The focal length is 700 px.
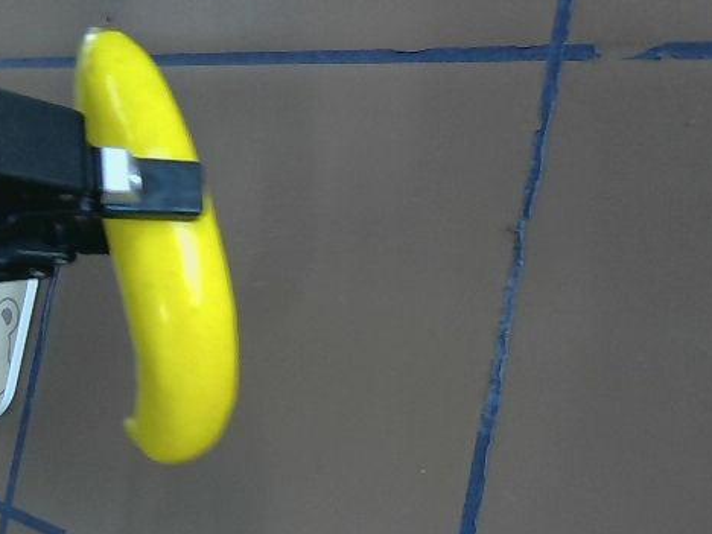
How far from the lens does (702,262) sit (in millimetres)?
381

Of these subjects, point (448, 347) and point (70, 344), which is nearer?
point (448, 347)

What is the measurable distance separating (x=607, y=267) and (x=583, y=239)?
2.1 cm

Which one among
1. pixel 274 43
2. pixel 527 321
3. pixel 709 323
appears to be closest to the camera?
pixel 709 323

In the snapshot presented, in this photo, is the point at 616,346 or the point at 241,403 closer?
the point at 616,346

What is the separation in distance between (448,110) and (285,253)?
0.149 metres

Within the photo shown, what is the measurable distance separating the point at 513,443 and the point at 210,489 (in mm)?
225

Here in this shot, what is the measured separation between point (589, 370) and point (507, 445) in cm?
6.5

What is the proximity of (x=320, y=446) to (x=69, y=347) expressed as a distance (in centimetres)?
25.5

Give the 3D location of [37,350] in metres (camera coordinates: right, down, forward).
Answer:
(-0.277, 0.073, 0.605)

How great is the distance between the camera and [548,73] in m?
0.435

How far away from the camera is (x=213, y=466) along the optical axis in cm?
50.5

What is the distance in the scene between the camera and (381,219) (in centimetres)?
47.2

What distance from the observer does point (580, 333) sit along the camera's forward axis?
1.324ft

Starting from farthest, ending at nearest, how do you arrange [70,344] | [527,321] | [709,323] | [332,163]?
[70,344]
[332,163]
[527,321]
[709,323]

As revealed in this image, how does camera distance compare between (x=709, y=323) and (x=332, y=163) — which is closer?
(x=709, y=323)

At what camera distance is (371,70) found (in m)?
0.492

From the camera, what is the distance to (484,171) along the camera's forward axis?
44.4cm

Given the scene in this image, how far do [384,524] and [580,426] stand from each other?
0.452 ft

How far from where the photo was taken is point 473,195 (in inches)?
17.50

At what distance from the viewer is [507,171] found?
43.7 cm

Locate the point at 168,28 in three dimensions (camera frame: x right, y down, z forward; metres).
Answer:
(-0.155, -0.198, 0.586)

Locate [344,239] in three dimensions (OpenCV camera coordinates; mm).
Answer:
(-8, -19, 482)
